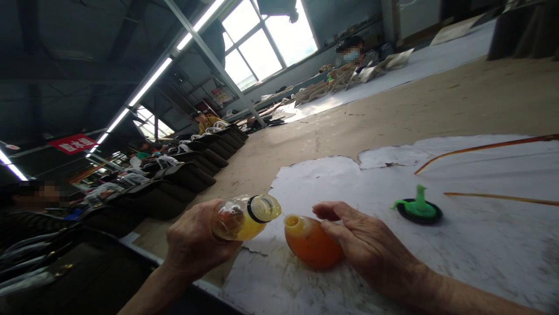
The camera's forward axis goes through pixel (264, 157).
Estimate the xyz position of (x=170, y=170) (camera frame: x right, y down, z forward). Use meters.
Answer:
(-0.357, 0.066, 0.533)

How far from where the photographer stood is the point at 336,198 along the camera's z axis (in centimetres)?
26.5

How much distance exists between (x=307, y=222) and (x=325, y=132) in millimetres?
486

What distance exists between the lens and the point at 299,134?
25.57 inches

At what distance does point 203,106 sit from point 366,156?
7050mm

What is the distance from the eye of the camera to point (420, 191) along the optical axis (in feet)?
0.51

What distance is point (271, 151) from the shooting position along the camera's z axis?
63.5 cm

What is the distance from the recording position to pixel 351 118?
55.3 cm

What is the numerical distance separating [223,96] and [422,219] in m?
6.38

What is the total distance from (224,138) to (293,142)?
0.41 meters

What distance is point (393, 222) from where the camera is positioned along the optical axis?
19.2 centimetres

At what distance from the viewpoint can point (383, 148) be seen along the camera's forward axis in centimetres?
32.7

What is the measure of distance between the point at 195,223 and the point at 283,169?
0.32 meters

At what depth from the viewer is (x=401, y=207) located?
0.635 ft

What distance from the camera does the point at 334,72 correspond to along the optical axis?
1.51 metres

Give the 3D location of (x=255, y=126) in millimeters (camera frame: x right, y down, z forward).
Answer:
(-73, -327, 1095)

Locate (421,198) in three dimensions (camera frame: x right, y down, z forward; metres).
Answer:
(0.183, 0.063, 0.162)

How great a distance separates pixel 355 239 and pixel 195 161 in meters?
0.66
